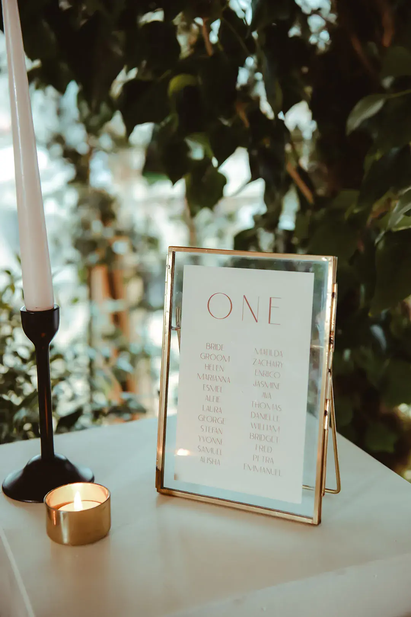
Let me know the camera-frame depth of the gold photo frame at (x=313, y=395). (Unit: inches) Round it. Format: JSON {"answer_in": 23}
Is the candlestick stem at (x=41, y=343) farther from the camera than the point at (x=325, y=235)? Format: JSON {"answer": false}
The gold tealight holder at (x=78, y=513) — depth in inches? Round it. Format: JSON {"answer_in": 22}
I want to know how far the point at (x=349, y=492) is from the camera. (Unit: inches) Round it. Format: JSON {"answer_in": 25}
